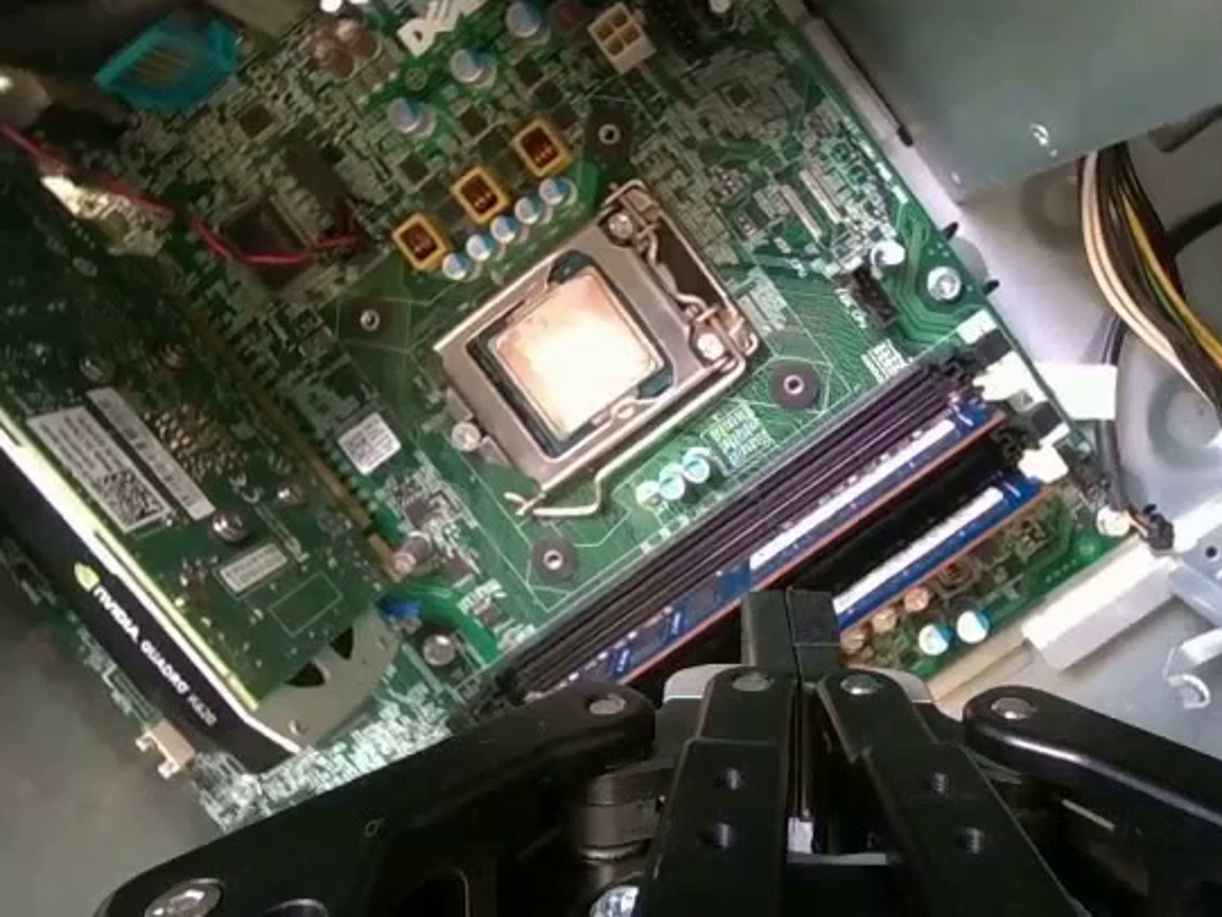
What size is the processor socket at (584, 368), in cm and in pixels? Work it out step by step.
True size ≈ 6.9 cm
Endpoints: (492, 447), (706, 266)
Apparent size = √((706 − 492)² + (447 − 266)²) = 280 px
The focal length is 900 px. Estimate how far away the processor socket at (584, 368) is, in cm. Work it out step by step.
Distance from the camera = focal length × true size ÷ apparent size = 900 × 6.9 ÷ 280 = 22.2 cm
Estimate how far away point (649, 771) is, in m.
0.108
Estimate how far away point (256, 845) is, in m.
0.081
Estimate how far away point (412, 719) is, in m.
0.233
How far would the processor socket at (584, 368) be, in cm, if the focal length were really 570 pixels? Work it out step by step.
Distance from the camera = focal length × true size ÷ apparent size = 570 × 6.9 ÷ 280 = 14.0 cm
